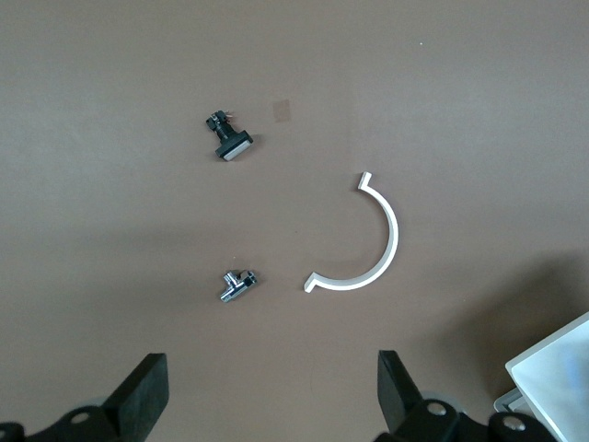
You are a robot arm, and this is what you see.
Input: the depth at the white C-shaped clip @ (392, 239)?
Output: ~52.1 centimetres
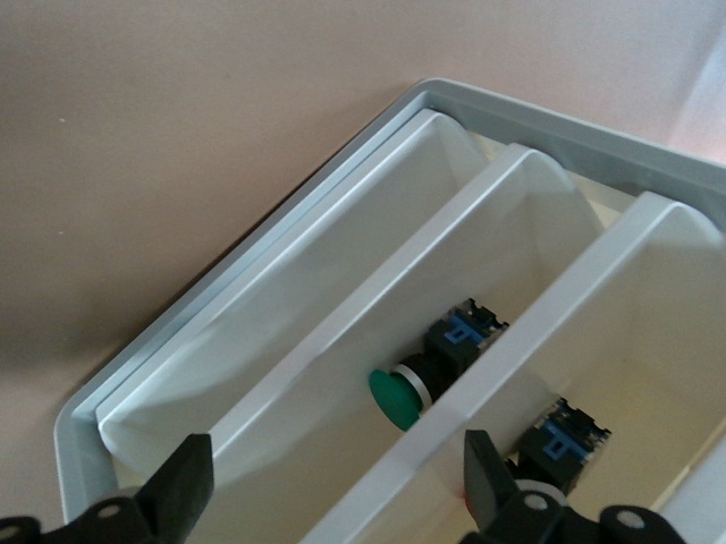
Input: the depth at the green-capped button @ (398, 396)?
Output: ~21.8 centimetres
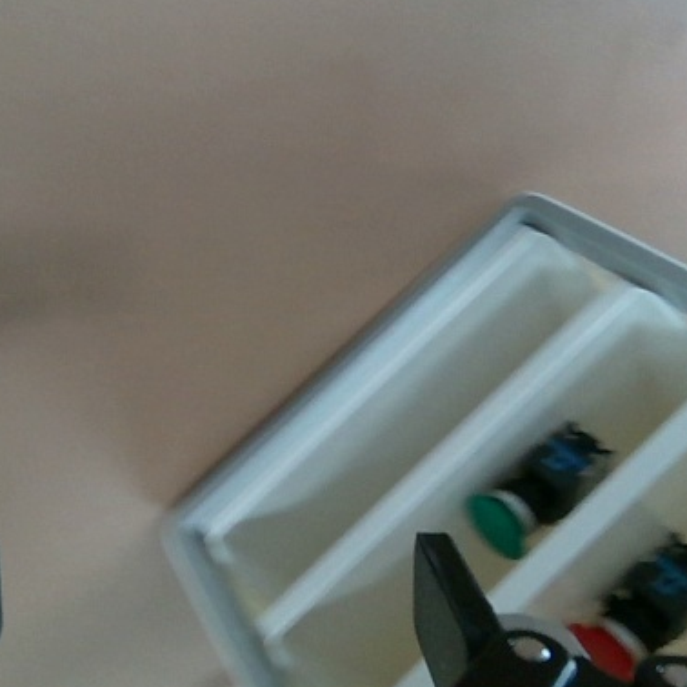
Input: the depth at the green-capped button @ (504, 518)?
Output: ~35.6 centimetres
